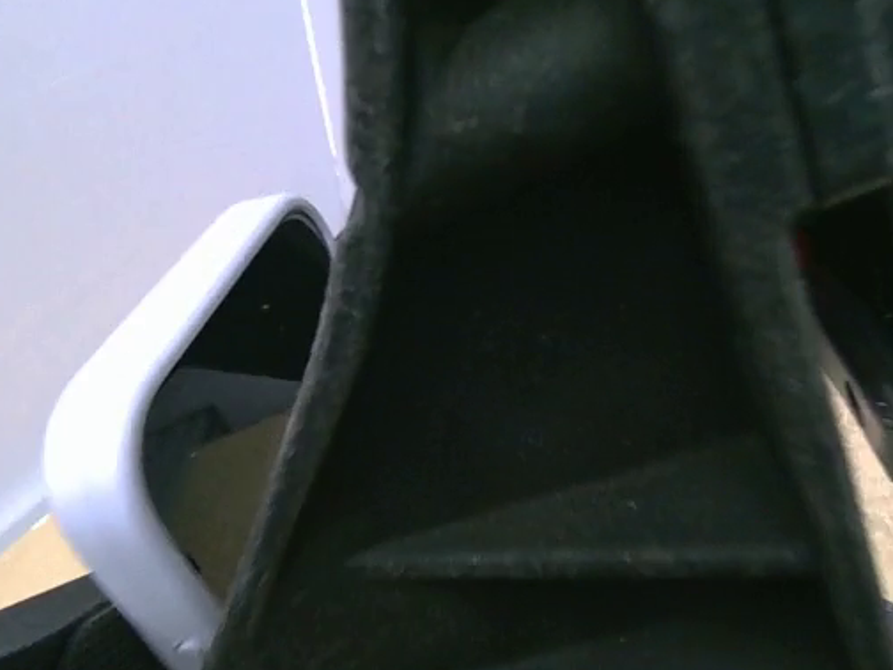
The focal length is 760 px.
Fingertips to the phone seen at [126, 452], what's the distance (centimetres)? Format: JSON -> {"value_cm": 7.6}
